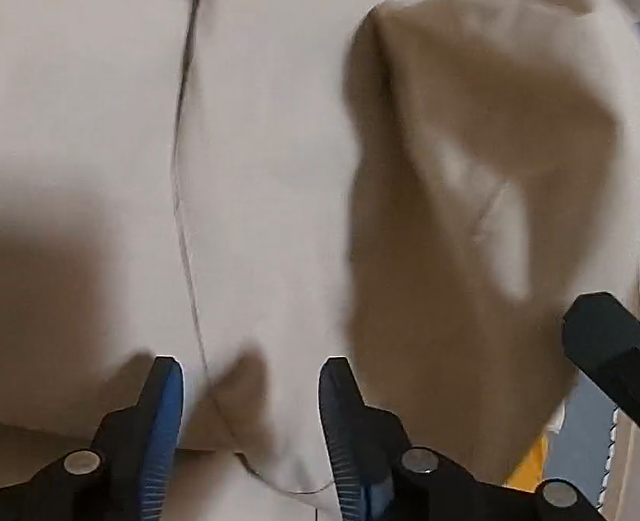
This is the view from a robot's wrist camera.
### pixel <542, 501> further than 3 centimetres from cam
(Y/N)
Y

### Compute the depth of pixel <151, 270> in camera coordinates.
about 13.9 centimetres

### need distance pixel <30, 324> to pixel <151, 270>
about 4.1 centimetres

### How far is it from pixel <0, 265> over to pixel <119, 339>?
about 4.1 centimetres

### Does pixel <30, 324> lie farther from the camera than pixel <126, 197>? (Y/N)
N

### How far away does pixel <0, 265> sit from the point where this was shot?
about 10.6 centimetres

